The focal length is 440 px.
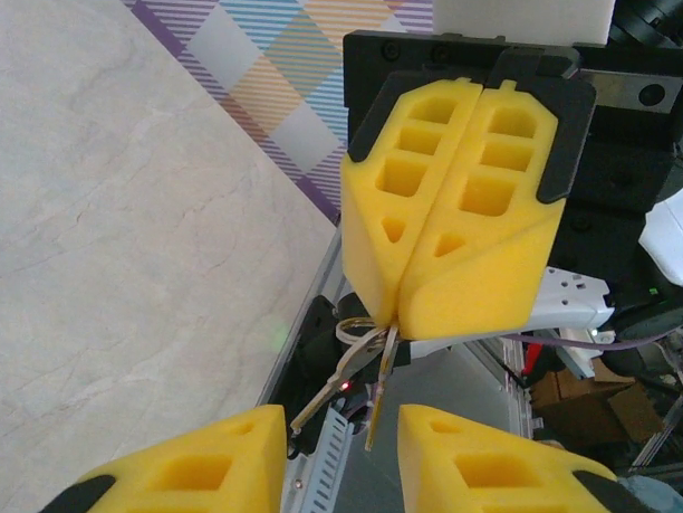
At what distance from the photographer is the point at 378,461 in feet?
1.75

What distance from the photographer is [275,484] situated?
0.08m

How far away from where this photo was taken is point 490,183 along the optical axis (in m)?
0.09

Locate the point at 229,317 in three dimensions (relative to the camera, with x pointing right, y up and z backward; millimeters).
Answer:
(-121, -66, -471)

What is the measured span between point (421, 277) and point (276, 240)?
1.686 feet

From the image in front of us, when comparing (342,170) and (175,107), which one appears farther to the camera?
(175,107)

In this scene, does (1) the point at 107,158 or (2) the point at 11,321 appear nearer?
(2) the point at 11,321

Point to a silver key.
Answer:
(344, 379)

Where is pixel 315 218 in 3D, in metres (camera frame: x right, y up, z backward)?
(-0.040, 0.058, -0.677)

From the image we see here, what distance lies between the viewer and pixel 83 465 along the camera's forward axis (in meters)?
0.31

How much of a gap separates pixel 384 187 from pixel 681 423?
162.14 inches

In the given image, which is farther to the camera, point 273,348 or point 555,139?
point 273,348

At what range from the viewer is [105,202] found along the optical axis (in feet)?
1.40

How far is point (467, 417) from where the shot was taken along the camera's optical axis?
0.74 metres

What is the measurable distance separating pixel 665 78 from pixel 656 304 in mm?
341

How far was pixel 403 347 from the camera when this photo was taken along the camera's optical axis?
42.1 cm

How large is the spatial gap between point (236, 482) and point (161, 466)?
1.4 cm

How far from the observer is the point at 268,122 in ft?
2.30
